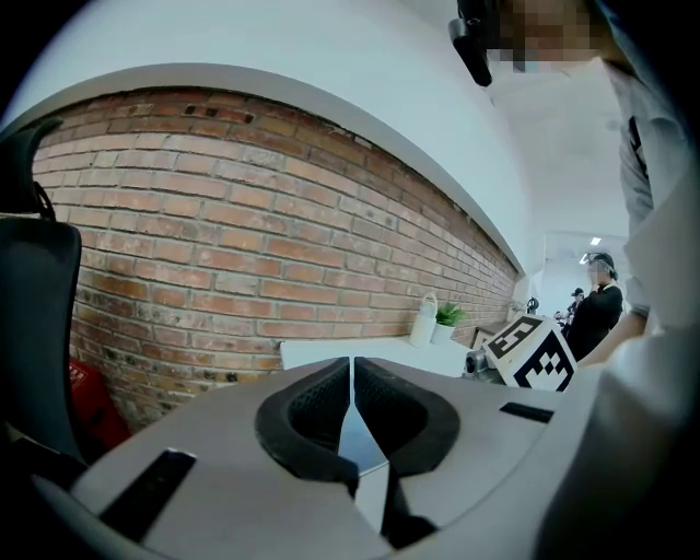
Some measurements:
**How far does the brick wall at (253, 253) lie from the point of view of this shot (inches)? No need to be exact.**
16 in.

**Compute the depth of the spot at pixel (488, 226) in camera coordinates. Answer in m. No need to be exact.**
The camera is 0.83 m from the spot at pixel (488, 226).

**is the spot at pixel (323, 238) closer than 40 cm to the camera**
Nope

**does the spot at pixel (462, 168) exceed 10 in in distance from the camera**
Yep

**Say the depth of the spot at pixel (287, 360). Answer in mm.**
The camera is 382 mm from the spot at pixel (287, 360).

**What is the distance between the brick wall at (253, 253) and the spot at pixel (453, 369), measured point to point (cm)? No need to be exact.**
approx 73 cm

